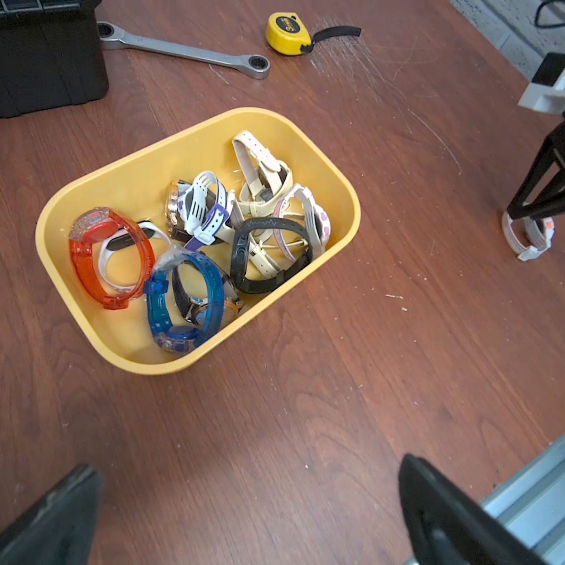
Q1. From the fingertips, how far forward (along the gripper axis) is the watch @ <98, 222>?
A: 29.2 cm B: 18.3 cm
A1. B

Q2. Tell me the sideways offset of the watch @ <98, 222> relative to the end effector.
A: right 12.4 cm B: left 12.4 cm
A2. B

Q3. As viewed from the wrist camera, by how much is the watch @ <98, 222> above or below the gripper's line, in centimetres?
A3. Up 1.7 cm

